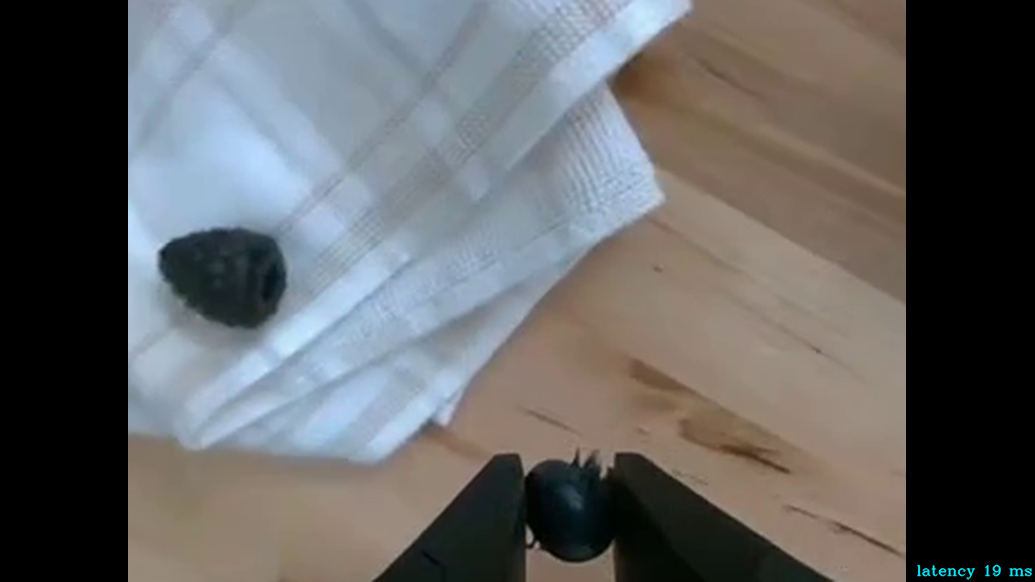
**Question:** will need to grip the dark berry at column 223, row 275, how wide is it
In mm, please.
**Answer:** It's about 26 mm across.

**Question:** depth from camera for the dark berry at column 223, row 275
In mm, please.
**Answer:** It's 156 mm away.

